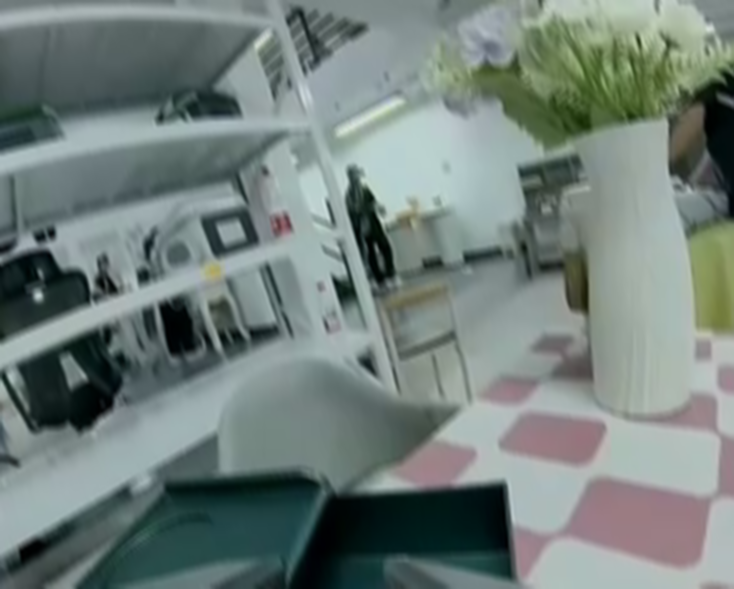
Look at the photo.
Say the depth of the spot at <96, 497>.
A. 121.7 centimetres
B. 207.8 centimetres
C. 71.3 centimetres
C
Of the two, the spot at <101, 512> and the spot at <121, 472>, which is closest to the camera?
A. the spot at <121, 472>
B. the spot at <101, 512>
A
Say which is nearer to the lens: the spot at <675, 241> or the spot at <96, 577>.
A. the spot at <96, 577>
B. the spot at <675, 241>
A
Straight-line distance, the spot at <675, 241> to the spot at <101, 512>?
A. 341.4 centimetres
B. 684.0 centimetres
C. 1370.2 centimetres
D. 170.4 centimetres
D
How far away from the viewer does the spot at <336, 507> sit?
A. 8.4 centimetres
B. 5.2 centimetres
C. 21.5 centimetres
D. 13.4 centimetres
C
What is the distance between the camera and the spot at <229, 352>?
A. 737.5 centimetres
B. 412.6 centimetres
B
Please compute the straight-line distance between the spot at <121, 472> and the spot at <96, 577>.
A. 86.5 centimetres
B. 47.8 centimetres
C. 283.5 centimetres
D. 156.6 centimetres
A
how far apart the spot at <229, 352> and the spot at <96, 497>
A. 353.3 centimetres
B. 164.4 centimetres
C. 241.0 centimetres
A
